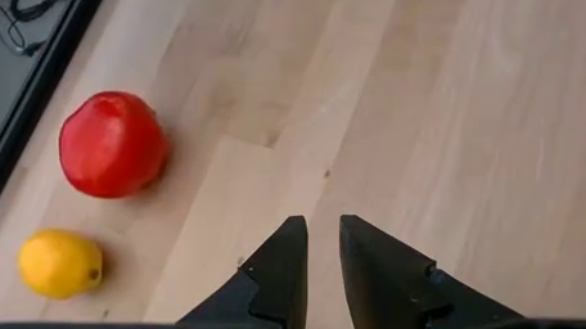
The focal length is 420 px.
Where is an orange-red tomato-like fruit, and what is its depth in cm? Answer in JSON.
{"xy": [113, 138], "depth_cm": 29.5}
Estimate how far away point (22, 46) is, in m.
1.861
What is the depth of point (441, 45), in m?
0.287
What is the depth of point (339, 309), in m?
0.259
